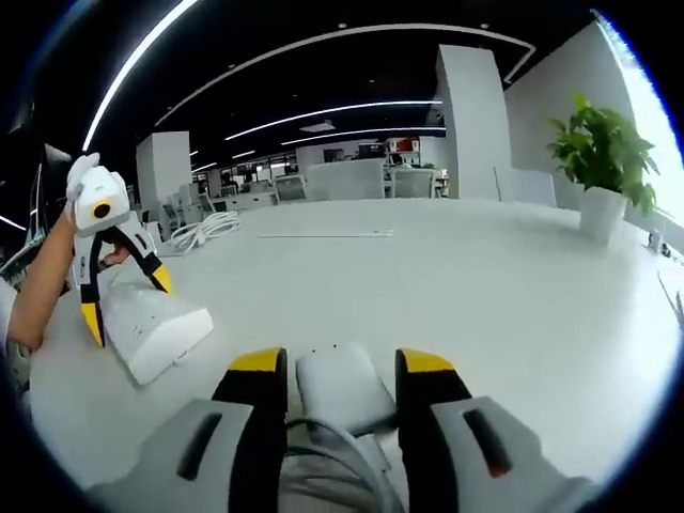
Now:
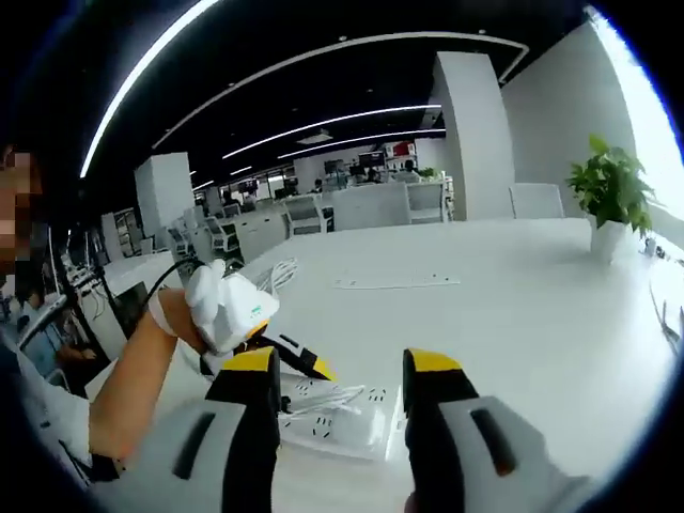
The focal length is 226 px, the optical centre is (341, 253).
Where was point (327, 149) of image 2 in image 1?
[330, 139]
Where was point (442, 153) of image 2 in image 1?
[445, 151]
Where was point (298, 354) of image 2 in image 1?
[144, 255]
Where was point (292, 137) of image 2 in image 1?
[293, 124]
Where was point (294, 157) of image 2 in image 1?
[296, 145]
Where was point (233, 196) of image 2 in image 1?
[233, 178]
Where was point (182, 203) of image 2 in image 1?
[179, 180]
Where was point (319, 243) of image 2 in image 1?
[279, 210]
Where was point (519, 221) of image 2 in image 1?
[504, 203]
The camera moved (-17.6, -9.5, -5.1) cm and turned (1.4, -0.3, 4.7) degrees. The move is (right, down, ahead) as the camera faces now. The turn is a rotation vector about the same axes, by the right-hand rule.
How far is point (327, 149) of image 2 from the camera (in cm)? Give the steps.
Match in image 1: (330, 139)
Lens distortion: too large to triangulate
Depth by eye ≈ 491.1 cm
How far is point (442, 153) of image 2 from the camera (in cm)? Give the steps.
Match in image 1: (445, 151)
Lens distortion: too large to triangulate
Depth by eye ≈ 457.7 cm
